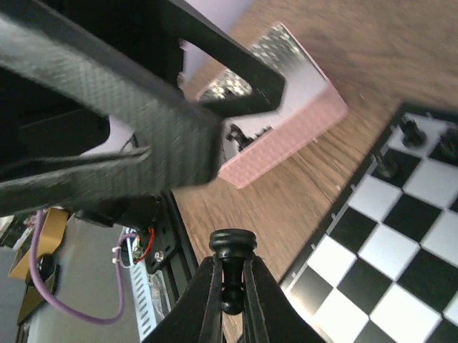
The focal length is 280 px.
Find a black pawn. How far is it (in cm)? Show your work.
Position in the image: (413, 138)
Edge pixels: (403, 134), (423, 131)
Span in pixels = √((423 − 403)² + (134 − 131)²) = 20 px
Physical span ≈ 1.6 cm
Depth = focal length × physical span / span in pixels = 280 × 1.6 / 20 = 22.4 cm
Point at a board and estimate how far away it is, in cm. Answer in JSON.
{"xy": [373, 279], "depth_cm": 21.2}
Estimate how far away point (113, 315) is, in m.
0.442
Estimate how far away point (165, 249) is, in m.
0.409
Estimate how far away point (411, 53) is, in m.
0.287
